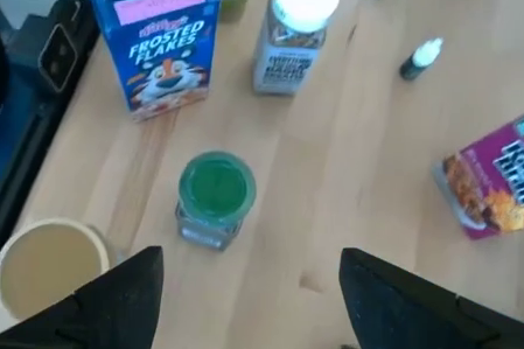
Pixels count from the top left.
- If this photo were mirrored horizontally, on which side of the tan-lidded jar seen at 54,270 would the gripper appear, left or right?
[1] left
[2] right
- 1
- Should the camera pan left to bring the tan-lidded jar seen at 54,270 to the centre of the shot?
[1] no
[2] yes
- 2
